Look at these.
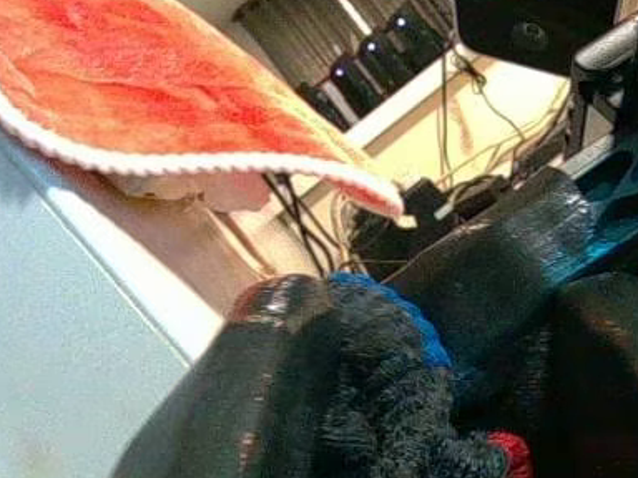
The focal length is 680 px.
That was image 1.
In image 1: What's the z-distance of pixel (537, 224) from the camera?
9.7 cm
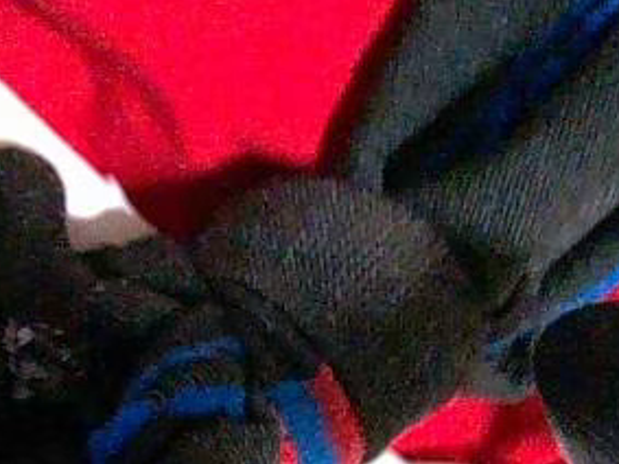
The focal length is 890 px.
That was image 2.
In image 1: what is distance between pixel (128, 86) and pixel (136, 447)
33.4 cm
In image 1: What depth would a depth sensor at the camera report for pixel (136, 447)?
6.7 cm
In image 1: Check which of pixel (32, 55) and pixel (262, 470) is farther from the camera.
pixel (32, 55)
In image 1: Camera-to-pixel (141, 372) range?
33.3 cm
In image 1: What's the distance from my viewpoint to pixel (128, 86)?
37.4 cm
